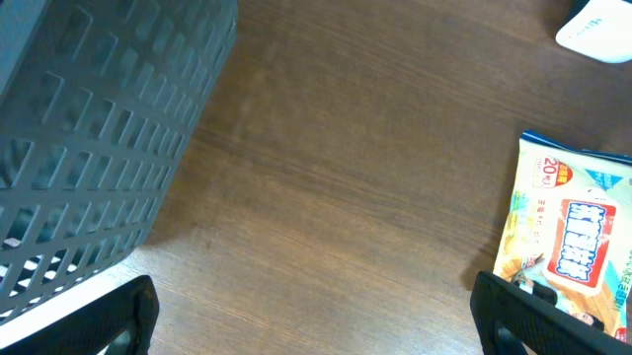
* **sensor-to-spot at pixel [132, 111] distance:** 9.3 inches
* **the spot at pixel [510, 304] distance from the spot at pixel [415, 283]:** 12.7 inches
* **the spot at pixel [391, 320] → the spot at pixel [430, 310] length:** 1.9 inches
